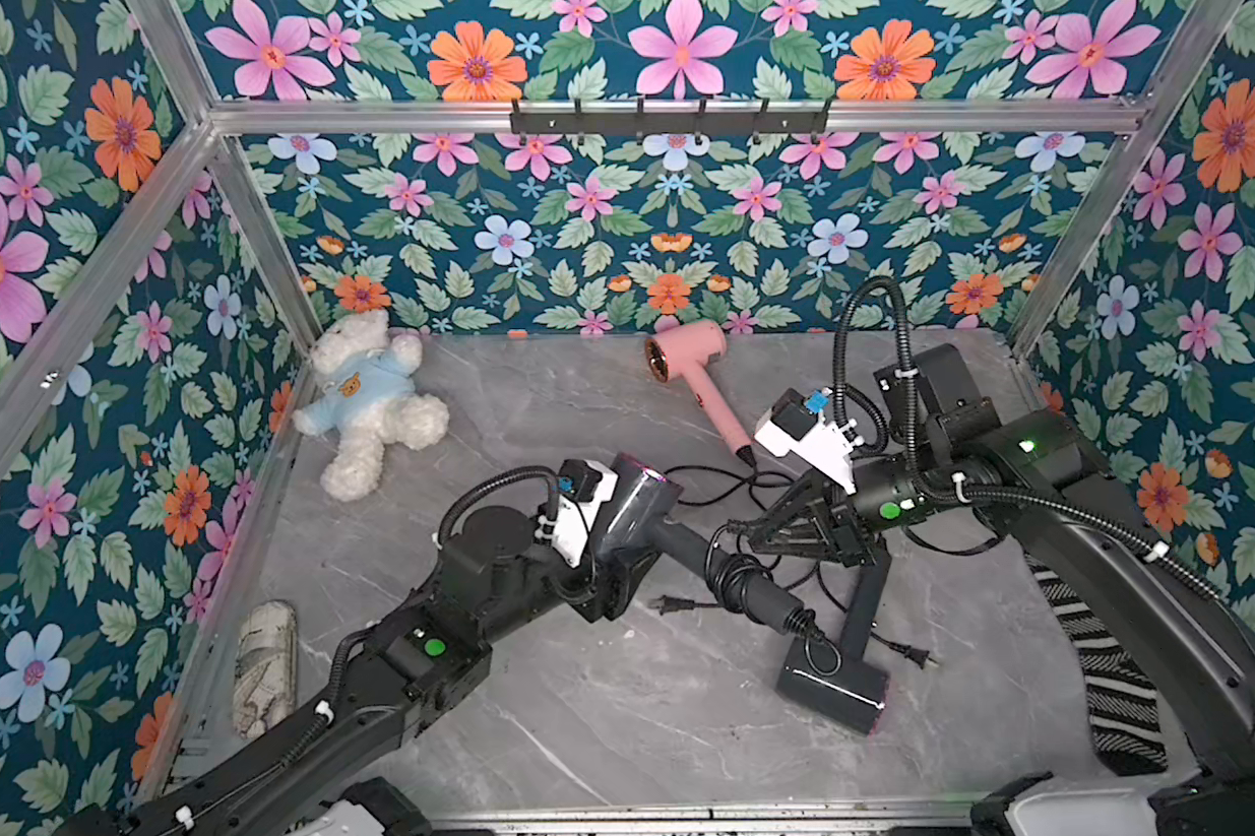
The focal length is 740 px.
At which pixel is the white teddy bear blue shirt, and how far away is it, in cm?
(364, 371), 106.7 cm
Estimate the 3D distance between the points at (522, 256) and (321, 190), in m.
0.295
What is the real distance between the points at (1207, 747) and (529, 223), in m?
0.946
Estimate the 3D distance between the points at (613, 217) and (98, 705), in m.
0.861
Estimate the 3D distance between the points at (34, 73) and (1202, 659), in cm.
104.4
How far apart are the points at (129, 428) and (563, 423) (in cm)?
54.6
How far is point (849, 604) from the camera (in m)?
0.925
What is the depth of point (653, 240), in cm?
112.6
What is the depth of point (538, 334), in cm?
125.0
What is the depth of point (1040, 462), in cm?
50.1
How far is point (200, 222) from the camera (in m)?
0.975
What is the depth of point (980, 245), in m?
1.129
